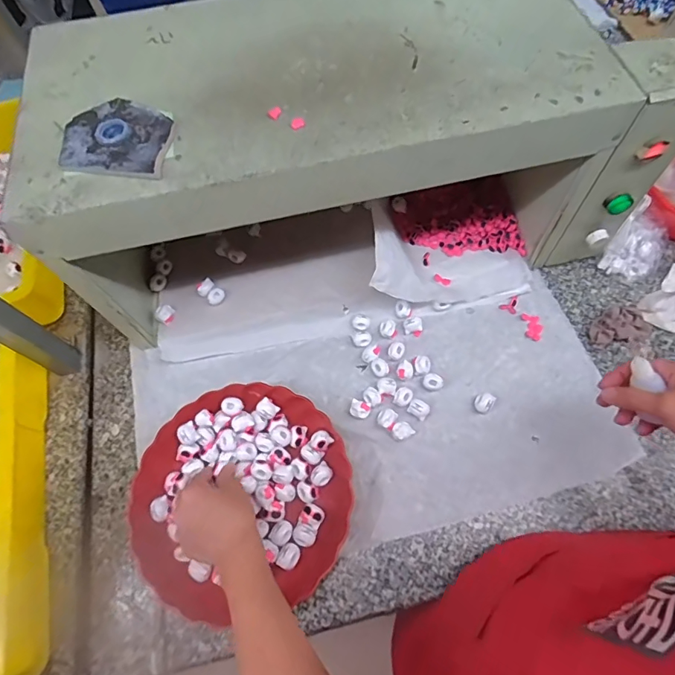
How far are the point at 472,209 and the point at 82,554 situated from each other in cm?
68.3

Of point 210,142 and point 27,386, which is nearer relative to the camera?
point 210,142

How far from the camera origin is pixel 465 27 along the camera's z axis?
0.46 meters

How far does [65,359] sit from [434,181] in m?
0.52

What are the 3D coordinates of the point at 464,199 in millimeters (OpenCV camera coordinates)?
(191, -209, 670)

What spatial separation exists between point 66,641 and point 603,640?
21.13 inches

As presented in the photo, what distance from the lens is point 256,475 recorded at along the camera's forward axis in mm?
531

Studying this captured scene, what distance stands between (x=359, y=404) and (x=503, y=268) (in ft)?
0.94

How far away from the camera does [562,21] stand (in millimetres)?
466

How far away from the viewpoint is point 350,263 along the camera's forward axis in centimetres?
65.4

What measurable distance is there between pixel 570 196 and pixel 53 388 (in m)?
0.70

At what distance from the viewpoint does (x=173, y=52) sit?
18.60 inches

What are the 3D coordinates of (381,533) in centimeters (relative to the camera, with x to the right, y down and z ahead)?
(5.1, 22.4, 53.5)

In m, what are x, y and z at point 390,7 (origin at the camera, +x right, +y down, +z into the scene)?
(0.059, -0.368, 0.480)

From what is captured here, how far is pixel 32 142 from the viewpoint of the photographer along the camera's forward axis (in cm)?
42.6

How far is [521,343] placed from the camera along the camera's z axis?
61.7 cm

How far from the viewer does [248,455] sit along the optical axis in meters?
0.55

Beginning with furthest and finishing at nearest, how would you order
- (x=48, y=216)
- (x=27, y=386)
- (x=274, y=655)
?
(x=27, y=386) → (x=48, y=216) → (x=274, y=655)

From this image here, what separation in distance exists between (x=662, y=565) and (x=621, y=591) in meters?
0.05

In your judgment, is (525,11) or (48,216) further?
(525,11)

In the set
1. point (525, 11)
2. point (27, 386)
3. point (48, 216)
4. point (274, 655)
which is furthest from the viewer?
point (27, 386)

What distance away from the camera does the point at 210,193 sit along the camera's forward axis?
39.9 centimetres

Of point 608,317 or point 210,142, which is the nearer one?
point 210,142
